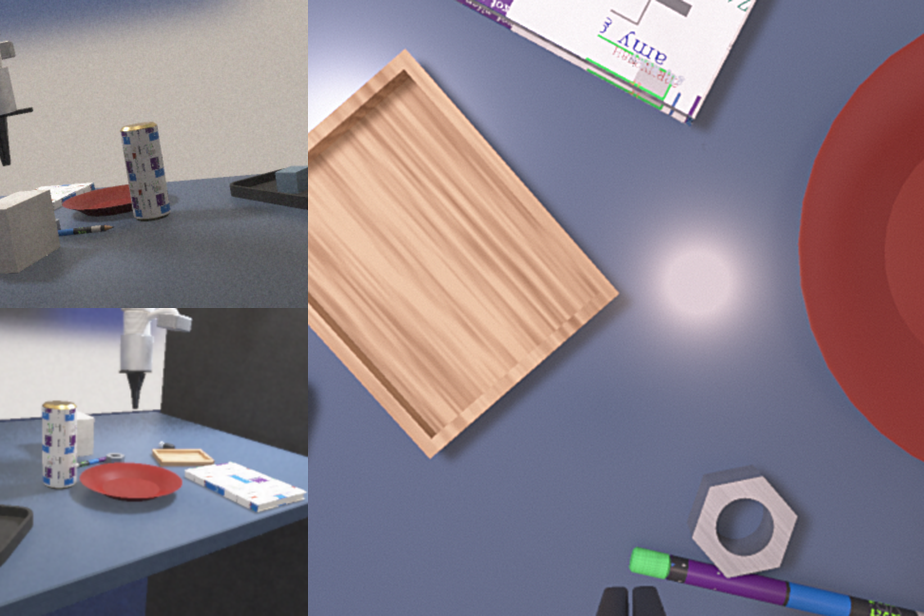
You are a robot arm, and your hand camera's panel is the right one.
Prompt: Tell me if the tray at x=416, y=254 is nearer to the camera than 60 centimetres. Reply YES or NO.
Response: YES

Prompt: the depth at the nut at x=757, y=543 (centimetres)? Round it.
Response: approximately 25 centimetres

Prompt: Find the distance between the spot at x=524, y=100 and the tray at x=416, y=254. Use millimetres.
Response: approximately 67 millimetres

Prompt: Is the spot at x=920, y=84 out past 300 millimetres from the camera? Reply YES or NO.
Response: NO

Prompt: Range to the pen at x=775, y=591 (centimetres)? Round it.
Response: approximately 25 centimetres

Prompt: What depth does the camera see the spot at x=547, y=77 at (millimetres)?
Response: approximately 251 millimetres

